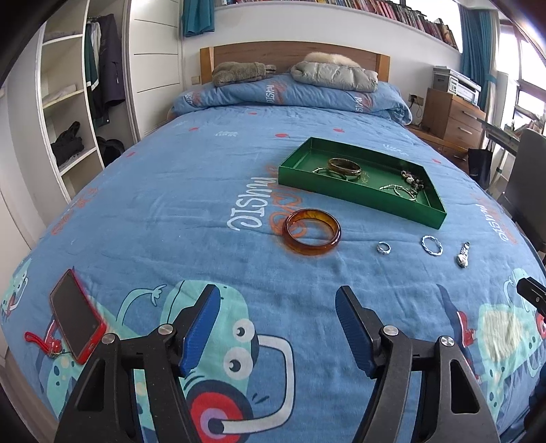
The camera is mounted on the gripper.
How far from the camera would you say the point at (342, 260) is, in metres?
0.240 m
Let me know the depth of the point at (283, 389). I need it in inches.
5.7 in
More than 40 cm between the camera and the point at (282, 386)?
No
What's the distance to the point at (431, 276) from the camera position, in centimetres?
21.5 cm
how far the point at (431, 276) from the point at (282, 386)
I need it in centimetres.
22.0 cm
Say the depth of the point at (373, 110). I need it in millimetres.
1063 mm
